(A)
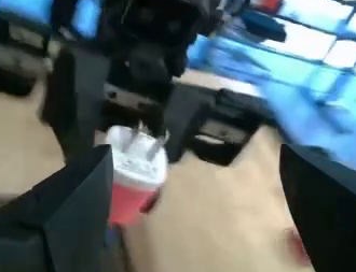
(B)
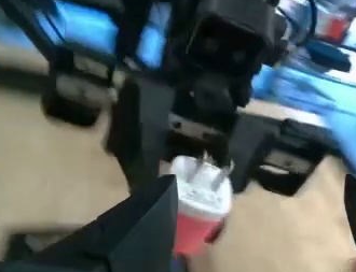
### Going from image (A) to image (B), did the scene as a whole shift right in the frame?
yes

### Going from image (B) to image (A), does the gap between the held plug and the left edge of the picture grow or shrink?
shrink

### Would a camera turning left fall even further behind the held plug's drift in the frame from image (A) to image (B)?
yes

